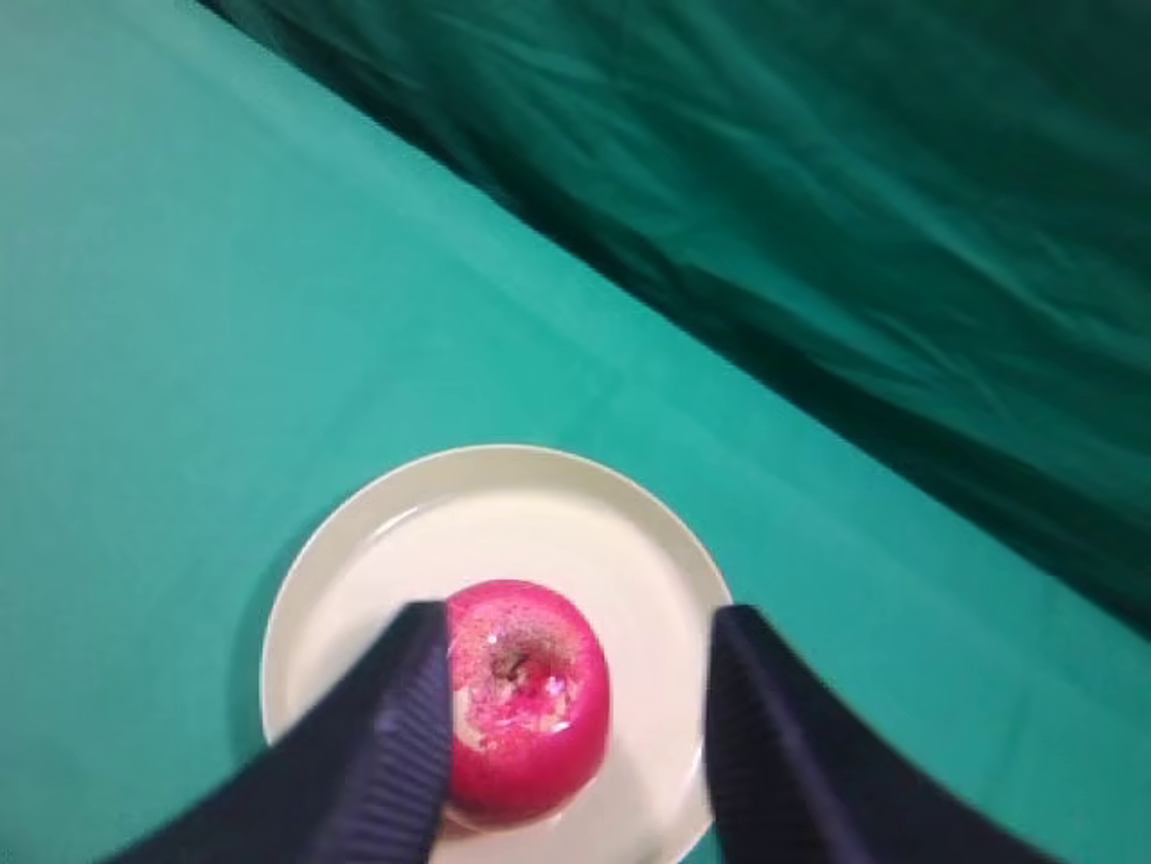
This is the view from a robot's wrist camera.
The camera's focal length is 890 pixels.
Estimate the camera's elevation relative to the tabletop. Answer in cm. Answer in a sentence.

It's 35.5cm up.

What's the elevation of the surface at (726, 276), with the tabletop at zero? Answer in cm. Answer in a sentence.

It's 1.6cm up.

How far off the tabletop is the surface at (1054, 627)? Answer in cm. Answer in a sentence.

Its height is 0.0cm.

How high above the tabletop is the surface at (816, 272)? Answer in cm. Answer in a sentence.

It's 5.0cm up.

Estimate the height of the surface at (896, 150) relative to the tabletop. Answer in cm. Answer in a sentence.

Its height is 12.9cm.

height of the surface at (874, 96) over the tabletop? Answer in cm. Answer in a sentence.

Its height is 14.5cm.

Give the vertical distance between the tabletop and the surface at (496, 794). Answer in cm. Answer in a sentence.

Its height is 6.5cm.

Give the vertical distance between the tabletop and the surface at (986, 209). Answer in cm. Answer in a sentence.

It's 12.6cm up.

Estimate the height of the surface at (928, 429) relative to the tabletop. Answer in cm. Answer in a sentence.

Its height is 0.0cm.

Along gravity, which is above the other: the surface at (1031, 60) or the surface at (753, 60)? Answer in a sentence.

The surface at (1031, 60) is higher.

